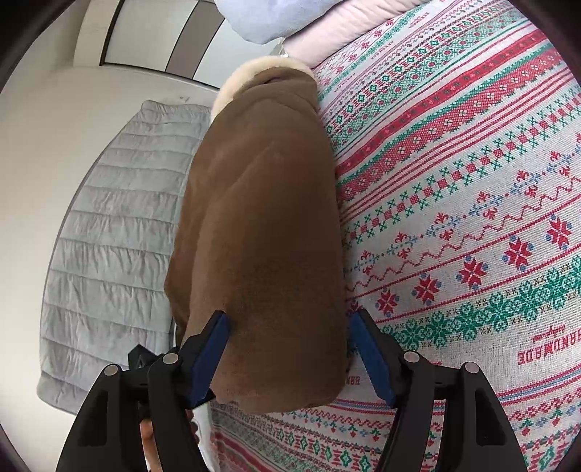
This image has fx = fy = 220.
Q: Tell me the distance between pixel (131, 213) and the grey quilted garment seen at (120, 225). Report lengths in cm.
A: about 7.3 centimetres
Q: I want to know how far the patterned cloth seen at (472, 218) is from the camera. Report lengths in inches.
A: about 3.7 inches
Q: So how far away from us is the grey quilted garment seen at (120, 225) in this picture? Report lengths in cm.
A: about 71.0 centimetres
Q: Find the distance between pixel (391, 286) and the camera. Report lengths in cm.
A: about 13.4 centimetres
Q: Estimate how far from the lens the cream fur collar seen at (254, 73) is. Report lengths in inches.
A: about 8.7 inches
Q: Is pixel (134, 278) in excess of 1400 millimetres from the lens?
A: nope
